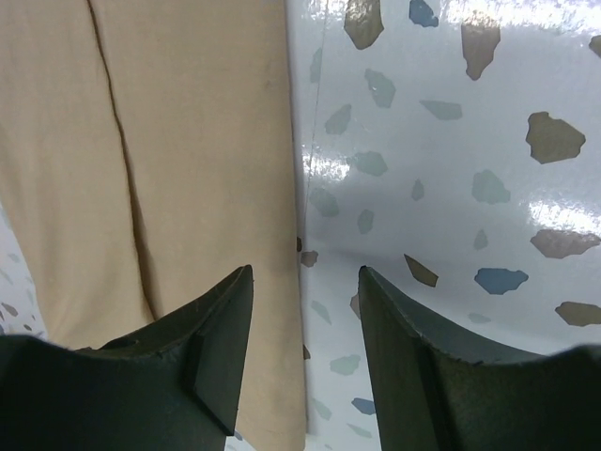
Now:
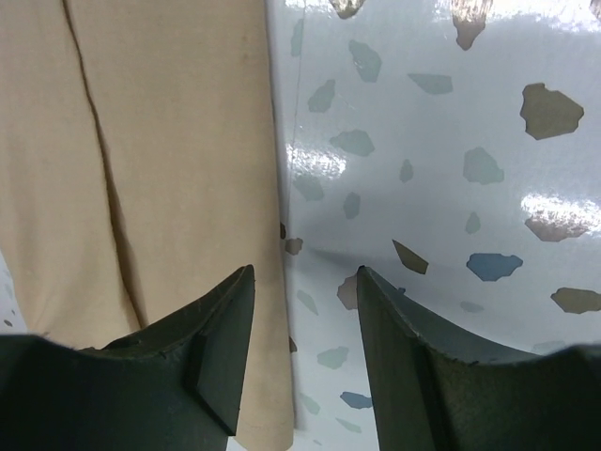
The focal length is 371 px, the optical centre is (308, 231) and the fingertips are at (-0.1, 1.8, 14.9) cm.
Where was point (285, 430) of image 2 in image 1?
[298, 435]
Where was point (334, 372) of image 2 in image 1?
[346, 379]
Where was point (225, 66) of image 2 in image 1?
[248, 91]
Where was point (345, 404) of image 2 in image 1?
[356, 410]
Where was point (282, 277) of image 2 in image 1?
[297, 288]
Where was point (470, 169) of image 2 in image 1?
[478, 190]
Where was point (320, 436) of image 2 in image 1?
[331, 441]
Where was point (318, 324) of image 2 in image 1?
[332, 333]
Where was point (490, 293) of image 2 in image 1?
[497, 306]
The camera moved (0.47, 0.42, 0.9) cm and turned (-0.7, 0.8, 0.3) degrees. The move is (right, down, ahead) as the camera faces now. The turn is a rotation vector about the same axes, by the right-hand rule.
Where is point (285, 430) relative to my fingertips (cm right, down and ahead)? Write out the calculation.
Match in image 1: (298, 435)
Lens distortion: small
Corrected for the turn = (298, 435) rotated by (0.7, -0.8, -0.3) degrees = (294, 429)
Parallax in x = 294 - 285 = 9 px, too small to triangulate
Depth ≈ 22.6 cm
Right of the camera ≈ -1.4 cm
Down from the camera ≈ 12.3 cm
Offset = (right, down, depth) - fingertips = (-1.4, 12.3, 22.6) - (-0.1, 1.8, 14.9) = (-1.3, 10.5, 7.7) cm
Would closing now pinch that exact spot? no
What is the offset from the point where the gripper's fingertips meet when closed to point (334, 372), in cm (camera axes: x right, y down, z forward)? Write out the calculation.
Match in image 1: (346, 379)
Lens distortion: small
Corrected for the turn = (346, 379) rotated by (0.7, -0.8, -0.3) degrees = (341, 373)
Parallax in x = 341 - 334 = 7 px, too small to triangulate
Depth ≈ 19.2 cm
Right of the camera = (x - centre x) × depth / focal length = (334 - 308) × 19.2 / 371 = 1.3 cm
Down from the camera = (y - centre y) × depth / focal length = (372 - 231) × 19.2 / 371 = 7.3 cm
Offset = (right, down, depth) - fingertips = (1.3, 7.3, 19.2) - (-0.1, 1.8, 14.9) = (1.4, 5.5, 4.3) cm
Would closing now pinch that exact spot? no
